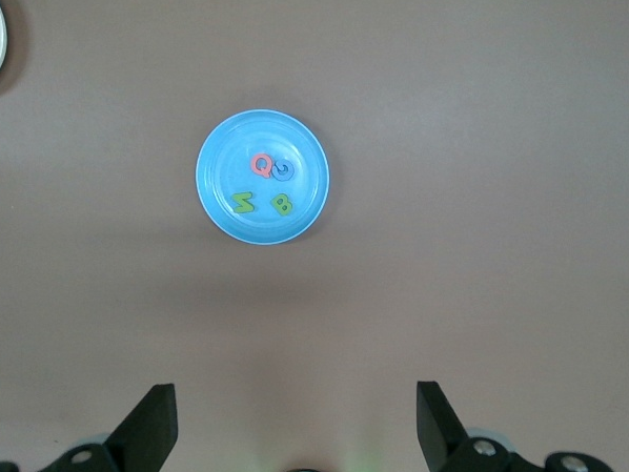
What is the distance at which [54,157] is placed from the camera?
646mm

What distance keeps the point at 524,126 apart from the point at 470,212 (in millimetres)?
145

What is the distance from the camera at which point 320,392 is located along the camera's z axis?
684 mm

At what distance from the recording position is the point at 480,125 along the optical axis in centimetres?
58.9

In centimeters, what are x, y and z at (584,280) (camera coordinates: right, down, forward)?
(41.9, 6.9, 61.7)

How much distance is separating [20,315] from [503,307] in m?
0.805

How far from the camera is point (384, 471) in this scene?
0.701 metres

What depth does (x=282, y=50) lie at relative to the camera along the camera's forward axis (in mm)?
593

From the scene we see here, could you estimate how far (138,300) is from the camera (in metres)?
0.679

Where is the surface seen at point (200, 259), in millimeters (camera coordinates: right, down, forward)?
(-183, 37, 657)

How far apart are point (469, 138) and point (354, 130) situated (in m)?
0.169

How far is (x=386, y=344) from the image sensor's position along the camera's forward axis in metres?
0.659

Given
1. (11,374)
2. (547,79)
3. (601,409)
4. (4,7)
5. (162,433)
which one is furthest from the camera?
(11,374)

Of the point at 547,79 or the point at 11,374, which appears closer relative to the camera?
the point at 547,79

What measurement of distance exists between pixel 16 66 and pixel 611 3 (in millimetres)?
865

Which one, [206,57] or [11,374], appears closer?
[206,57]

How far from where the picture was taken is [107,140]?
63.5 centimetres

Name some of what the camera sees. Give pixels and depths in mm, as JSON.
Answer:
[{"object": "blue plate", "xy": [218, 157], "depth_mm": 616}]
